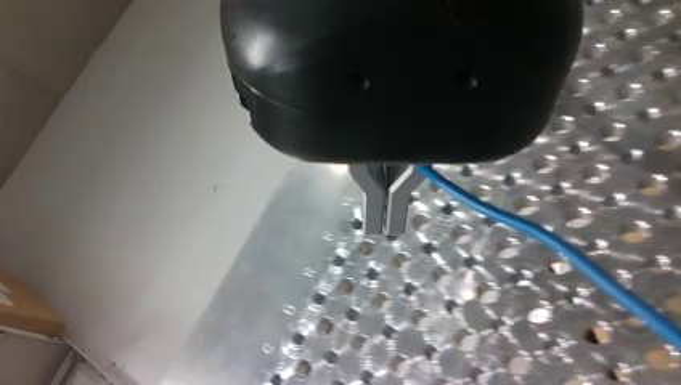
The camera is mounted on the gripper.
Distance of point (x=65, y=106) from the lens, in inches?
About 78.7 inches from the camera.
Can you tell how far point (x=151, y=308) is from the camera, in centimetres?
124.7 centimetres, roughly.
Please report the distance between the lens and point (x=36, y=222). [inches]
I'd say 66.6 inches.
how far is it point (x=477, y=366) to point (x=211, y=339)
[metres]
~0.133 metres
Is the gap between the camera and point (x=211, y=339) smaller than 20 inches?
Yep.
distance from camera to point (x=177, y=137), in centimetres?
153.9 centimetres.
